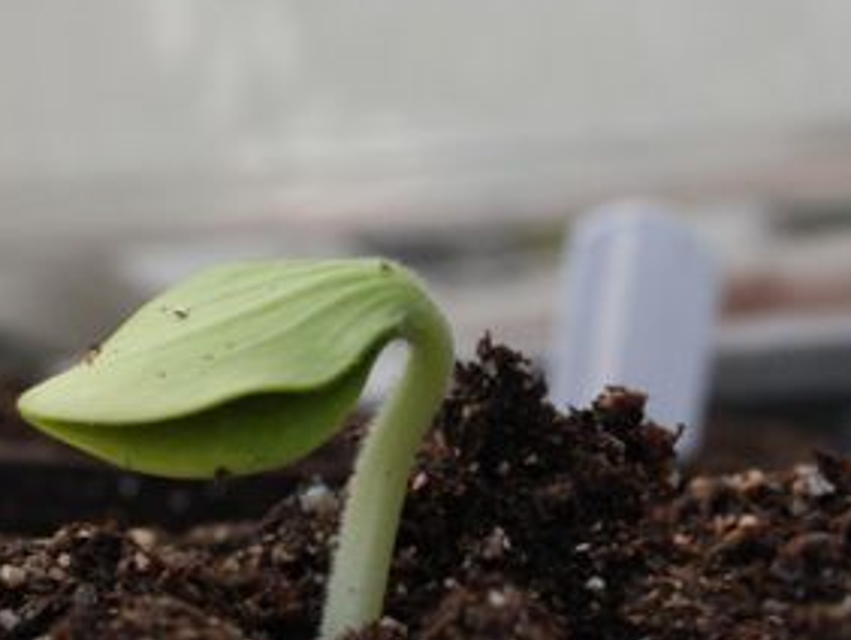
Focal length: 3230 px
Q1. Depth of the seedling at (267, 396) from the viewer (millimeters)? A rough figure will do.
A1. 198 millimeters.

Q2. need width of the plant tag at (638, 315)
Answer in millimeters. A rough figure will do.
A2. 16 millimeters.

